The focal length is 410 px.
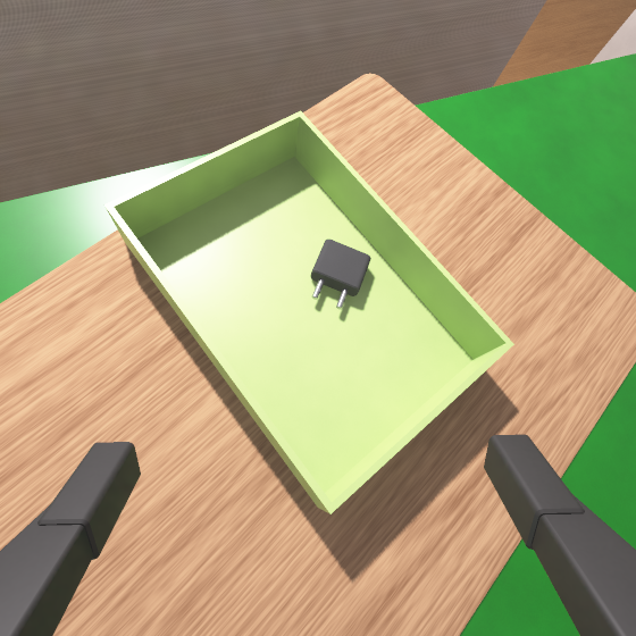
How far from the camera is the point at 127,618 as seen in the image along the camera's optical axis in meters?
0.222

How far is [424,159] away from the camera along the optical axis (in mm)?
371

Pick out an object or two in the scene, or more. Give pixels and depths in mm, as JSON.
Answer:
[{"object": "tray", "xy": [270, 321], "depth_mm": 291}, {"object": "charger", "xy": [340, 269], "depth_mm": 297}]

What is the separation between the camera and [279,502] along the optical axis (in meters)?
0.254

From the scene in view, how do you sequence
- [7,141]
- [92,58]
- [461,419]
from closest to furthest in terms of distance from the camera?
[461,419] < [92,58] < [7,141]

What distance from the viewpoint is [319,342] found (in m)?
0.291

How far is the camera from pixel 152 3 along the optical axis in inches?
21.56

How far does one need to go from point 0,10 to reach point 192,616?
0.669 metres

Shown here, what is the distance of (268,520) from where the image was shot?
0.249 m

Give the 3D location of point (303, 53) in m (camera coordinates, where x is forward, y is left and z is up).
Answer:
(0.716, 0.025, 0.464)

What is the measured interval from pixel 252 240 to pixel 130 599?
0.238 metres

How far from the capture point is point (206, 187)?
0.303 metres

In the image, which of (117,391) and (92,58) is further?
(92,58)

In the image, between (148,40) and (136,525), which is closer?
(136,525)

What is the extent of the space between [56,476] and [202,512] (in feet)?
0.290

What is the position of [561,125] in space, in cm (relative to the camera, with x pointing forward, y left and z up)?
(41.8, -25.0, 19.8)

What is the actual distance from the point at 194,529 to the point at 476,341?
22.1cm

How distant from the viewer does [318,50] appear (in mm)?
723
